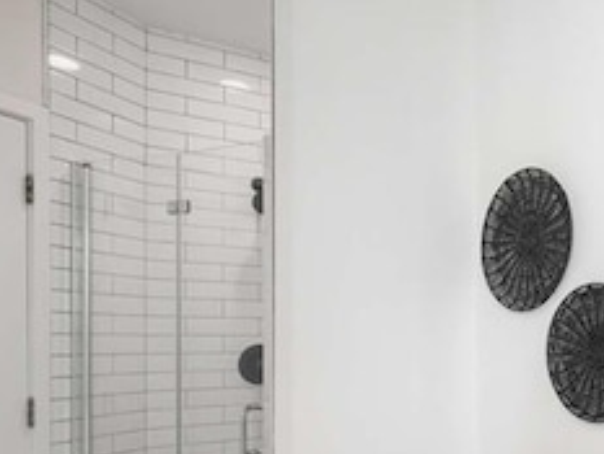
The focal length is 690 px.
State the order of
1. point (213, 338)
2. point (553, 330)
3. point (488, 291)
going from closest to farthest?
point (553, 330), point (488, 291), point (213, 338)

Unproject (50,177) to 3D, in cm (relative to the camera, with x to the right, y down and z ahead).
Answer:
(-80, -14, 266)

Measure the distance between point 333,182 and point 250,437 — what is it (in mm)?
1027

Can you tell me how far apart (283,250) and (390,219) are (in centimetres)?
36

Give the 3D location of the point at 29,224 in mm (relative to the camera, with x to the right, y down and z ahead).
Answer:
(-849, 22, 2579)

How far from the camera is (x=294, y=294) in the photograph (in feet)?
6.67

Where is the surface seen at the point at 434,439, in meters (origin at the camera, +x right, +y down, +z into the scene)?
(0.43, 0.70, 2.14)

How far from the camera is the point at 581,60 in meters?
1.91

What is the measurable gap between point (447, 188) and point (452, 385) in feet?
2.17

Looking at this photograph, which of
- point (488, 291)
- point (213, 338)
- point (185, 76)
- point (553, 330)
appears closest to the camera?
point (553, 330)

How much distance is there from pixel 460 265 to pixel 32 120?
1484mm

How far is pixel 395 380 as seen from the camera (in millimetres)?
2118

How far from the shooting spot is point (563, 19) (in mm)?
2001

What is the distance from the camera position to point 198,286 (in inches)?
105

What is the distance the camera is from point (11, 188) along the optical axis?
2539 mm

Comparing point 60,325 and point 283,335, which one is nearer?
point 283,335

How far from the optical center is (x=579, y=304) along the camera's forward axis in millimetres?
1784

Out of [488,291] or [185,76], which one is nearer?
[488,291]

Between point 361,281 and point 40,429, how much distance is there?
1.22 meters

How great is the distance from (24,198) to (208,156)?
607 mm

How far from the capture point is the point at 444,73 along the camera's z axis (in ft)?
7.74

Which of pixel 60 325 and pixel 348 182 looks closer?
pixel 348 182

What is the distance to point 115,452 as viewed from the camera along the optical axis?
2.69m
